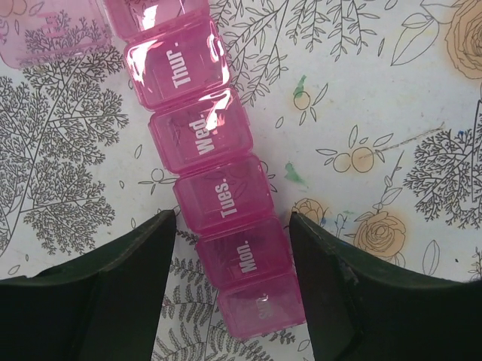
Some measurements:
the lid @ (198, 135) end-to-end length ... 1.5 in
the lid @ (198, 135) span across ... 1.1 in
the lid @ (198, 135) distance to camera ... 4.8 in
